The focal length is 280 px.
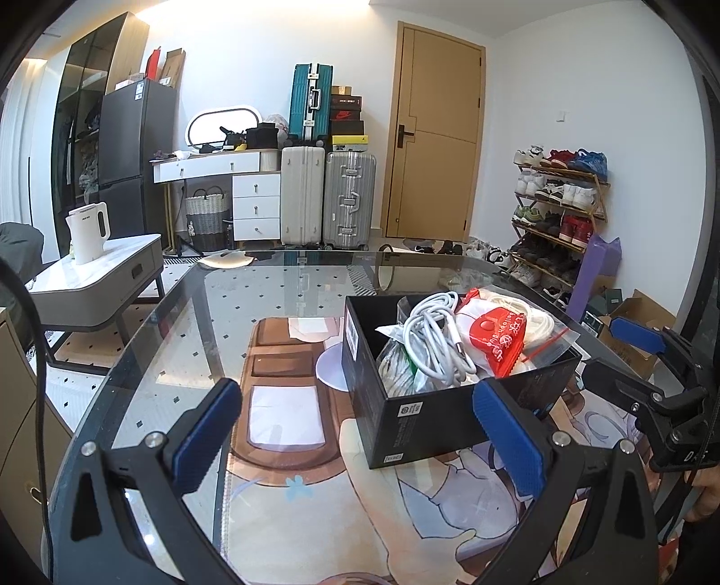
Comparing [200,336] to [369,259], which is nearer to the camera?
[200,336]

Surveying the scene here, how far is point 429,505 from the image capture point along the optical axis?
13.6cm

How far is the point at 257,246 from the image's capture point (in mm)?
1906

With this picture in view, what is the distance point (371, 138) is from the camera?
6.726 feet

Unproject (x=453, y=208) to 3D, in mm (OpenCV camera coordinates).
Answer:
(918, -882, 2467)

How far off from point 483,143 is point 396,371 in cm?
277.5

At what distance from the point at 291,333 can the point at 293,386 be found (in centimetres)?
8.4

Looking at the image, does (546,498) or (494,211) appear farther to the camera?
(494,211)

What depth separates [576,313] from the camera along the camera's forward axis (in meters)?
1.138

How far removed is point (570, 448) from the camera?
0.052 m

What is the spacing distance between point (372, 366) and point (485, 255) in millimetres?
2134

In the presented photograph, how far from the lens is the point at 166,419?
17.0 cm

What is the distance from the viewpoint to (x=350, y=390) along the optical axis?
220 mm

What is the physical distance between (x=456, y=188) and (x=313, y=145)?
4.696 ft

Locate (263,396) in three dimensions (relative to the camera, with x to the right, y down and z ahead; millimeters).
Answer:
(-80, 81, 212)

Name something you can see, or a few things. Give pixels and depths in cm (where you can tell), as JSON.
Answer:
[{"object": "glass table", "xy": [279, 288]}, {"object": "shoe rack", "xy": [558, 211]}, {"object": "black open box", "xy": [441, 405], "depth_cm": 13.7}, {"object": "coiled white cable", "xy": [434, 341]}, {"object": "white kettle", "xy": [88, 231]}, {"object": "red packet", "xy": [502, 338], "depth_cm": 16.7}]

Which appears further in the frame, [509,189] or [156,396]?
[509,189]

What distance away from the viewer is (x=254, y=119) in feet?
5.639
